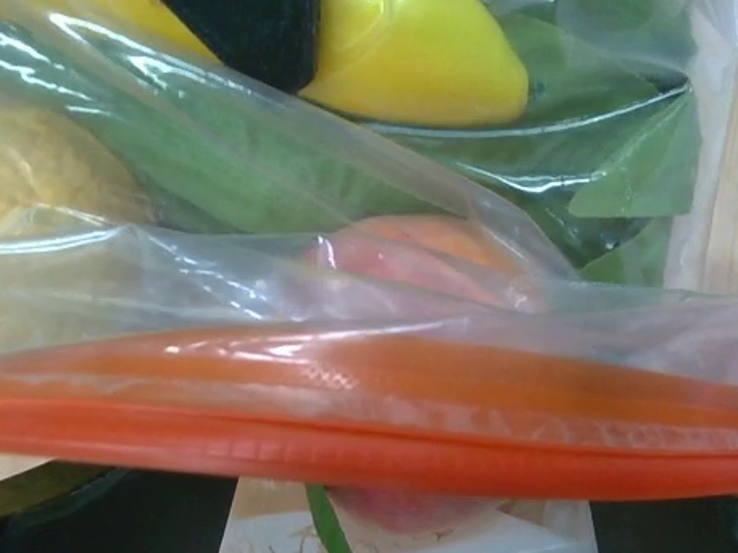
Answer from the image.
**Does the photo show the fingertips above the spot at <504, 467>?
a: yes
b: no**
a

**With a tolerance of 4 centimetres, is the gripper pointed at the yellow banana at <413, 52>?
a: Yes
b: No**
b

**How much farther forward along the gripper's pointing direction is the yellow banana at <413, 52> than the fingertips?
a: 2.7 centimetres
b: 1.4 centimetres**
a

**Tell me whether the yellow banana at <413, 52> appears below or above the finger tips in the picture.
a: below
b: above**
b

